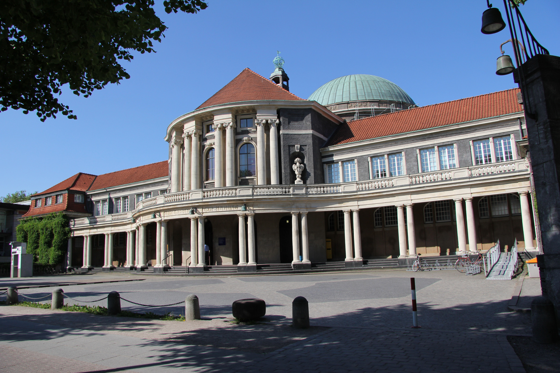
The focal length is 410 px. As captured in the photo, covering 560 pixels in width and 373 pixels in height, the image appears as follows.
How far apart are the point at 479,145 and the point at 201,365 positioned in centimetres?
3006

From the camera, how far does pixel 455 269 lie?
23.7 m

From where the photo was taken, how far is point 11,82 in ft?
34.4

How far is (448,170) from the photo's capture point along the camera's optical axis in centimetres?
2822

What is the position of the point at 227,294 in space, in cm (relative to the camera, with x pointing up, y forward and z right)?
(-449, 1691, -216)

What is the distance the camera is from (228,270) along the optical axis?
97.9 feet

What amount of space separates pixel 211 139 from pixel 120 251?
22948 mm

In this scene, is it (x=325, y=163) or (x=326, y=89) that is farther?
(x=326, y=89)

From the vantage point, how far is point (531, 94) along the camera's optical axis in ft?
28.0

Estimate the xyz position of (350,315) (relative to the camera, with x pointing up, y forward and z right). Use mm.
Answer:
(-3465, 10922, 1879)

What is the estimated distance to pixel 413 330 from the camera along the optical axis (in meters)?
8.77

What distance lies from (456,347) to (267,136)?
28866mm

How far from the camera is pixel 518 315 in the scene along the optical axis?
31.9ft

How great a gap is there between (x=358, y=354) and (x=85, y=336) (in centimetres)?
633

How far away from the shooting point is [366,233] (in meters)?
35.0

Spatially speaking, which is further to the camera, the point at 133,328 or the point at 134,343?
the point at 133,328

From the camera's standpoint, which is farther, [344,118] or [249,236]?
[344,118]

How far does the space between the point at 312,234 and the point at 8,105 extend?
25.4 metres

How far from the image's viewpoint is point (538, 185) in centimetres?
830

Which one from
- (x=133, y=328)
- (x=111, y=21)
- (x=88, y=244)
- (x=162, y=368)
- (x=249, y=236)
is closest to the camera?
(x=162, y=368)

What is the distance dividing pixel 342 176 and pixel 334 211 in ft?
15.5

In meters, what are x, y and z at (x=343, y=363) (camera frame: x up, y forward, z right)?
(-2.86, 6.55, 1.03)

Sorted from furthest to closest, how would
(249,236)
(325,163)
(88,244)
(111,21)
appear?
(88,244) → (325,163) → (249,236) → (111,21)
